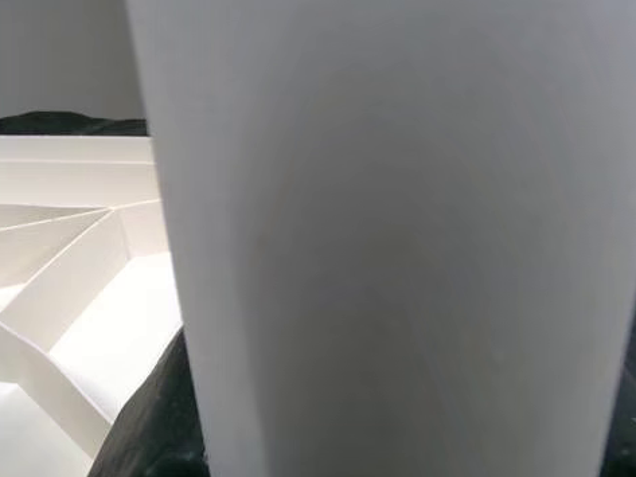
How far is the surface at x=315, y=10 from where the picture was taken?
That's 4.5cm.

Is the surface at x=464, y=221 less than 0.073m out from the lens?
Yes

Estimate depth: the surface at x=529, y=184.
About 5.0cm.

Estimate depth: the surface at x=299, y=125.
The depth is 4.9cm.

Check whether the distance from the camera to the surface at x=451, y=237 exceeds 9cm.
No

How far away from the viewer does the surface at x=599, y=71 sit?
About 4.8cm from the camera.

